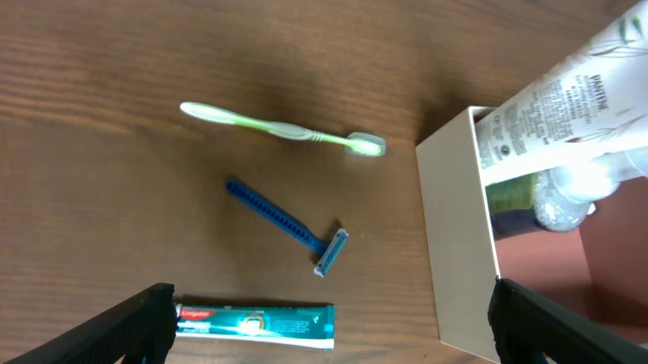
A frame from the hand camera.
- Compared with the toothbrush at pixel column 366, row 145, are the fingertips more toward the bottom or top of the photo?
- bottom
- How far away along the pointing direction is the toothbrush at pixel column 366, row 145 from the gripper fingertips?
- 221 mm
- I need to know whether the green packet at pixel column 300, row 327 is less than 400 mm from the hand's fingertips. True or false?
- true
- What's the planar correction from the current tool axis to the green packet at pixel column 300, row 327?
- left by 20 mm / down by 149 mm
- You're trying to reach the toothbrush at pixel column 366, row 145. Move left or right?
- right
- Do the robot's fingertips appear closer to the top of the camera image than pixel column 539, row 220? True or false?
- false
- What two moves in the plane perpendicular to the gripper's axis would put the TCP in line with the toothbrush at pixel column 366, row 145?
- right by 37 mm / down by 32 mm
